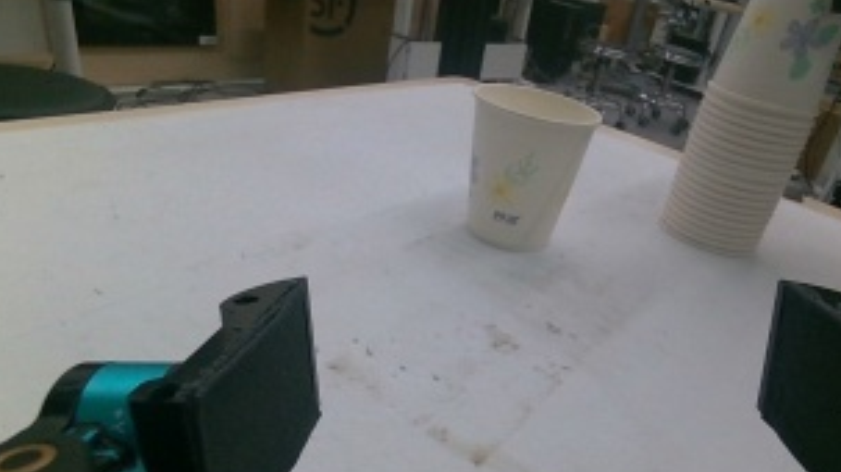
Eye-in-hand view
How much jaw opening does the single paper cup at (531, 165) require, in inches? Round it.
2 inches
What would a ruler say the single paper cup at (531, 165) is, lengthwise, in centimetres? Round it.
10 centimetres
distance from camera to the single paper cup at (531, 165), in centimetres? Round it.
32 centimetres
